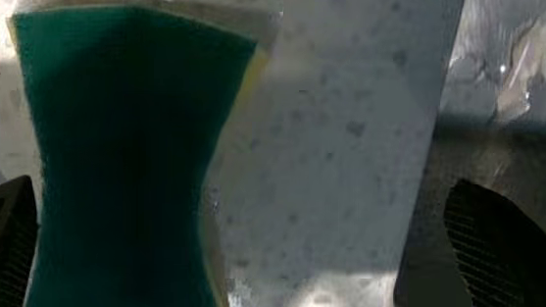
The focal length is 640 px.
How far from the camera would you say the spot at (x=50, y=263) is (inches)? 6 inches.
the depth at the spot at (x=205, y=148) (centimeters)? 15 centimeters.
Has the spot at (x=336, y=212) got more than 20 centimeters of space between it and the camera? Nope.
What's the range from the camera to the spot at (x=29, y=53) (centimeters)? 14 centimeters.
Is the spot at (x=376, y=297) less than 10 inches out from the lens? Yep.
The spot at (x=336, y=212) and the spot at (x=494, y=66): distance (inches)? 10 inches.
